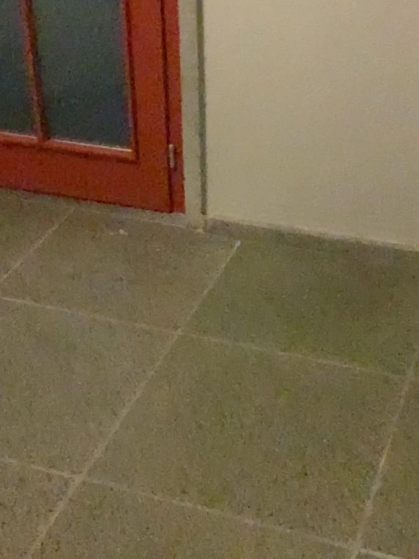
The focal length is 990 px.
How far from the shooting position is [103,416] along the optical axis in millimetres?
2783

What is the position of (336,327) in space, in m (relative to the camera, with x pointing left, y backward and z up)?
(-0.40, -3.09, -0.15)

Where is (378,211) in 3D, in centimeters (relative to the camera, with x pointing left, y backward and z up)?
(-58, -340, 23)

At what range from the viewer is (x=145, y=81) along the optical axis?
3.46m

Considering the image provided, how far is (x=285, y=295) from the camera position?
10.7ft

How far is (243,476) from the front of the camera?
2.56 metres

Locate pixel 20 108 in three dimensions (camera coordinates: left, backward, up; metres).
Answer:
(0.74, -3.88, 0.67)

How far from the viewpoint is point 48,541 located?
2.40 meters

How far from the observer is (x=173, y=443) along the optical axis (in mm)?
2680

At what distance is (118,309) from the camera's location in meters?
3.22

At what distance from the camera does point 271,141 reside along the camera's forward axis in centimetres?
341

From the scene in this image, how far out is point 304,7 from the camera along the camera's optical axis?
3113 mm
